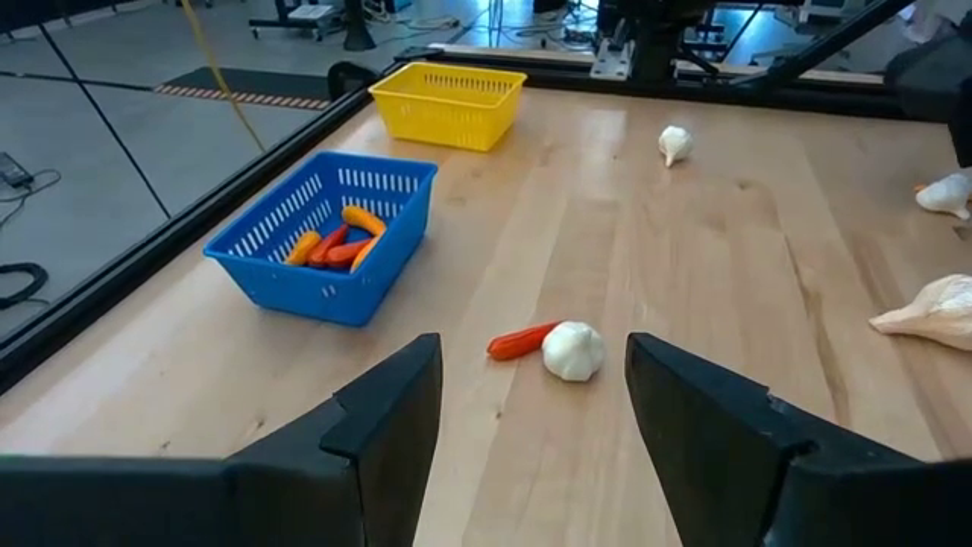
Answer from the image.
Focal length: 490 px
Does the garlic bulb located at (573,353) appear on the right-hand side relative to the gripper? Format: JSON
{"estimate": true}
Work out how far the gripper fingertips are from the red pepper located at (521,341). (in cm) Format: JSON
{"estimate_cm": 20.9}
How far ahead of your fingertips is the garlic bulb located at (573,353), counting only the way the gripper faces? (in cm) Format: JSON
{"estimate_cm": 16.3}
